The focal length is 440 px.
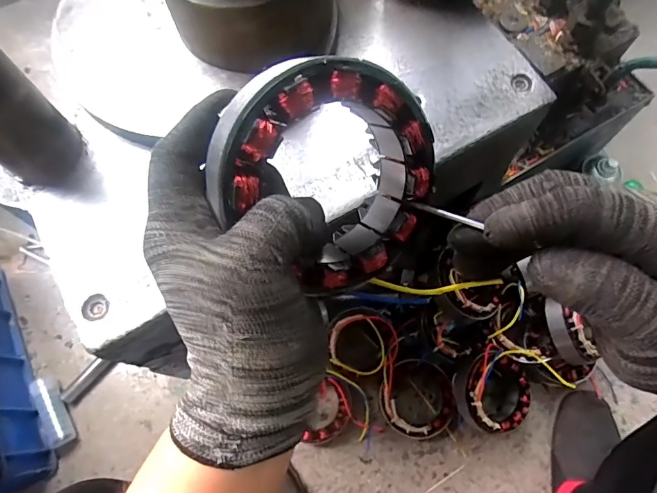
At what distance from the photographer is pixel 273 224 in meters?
0.18

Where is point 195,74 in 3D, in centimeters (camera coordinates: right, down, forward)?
(-12.2, -15.8, 40.9)

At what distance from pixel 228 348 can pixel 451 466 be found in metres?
0.65

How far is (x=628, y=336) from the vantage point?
0.18 meters

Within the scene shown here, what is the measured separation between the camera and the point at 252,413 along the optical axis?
19.1cm

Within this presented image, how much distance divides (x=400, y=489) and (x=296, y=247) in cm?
64.7

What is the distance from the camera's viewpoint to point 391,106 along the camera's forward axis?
21.5cm

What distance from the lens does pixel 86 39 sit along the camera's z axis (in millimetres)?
417

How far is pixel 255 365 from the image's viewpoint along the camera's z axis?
0.18 m

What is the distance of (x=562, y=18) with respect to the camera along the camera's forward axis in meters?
0.54

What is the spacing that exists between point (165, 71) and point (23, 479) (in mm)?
644

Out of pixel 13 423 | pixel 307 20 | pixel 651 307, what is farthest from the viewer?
pixel 13 423

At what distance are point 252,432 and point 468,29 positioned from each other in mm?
419

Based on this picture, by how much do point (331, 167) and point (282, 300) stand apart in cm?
22.8

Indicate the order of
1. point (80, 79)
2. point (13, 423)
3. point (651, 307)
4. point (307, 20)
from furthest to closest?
point (13, 423), point (80, 79), point (307, 20), point (651, 307)

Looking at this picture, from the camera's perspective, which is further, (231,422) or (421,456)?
(421,456)

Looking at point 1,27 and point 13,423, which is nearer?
point 1,27

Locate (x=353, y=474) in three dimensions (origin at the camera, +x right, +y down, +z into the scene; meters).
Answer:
(0.039, 0.361, 0.703)

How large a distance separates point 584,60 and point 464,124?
255 millimetres

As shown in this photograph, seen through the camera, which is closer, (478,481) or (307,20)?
(307,20)

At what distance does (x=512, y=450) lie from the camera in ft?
2.36

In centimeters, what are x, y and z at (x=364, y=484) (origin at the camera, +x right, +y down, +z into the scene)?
(5.6, 37.3, 69.8)

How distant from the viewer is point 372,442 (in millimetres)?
716
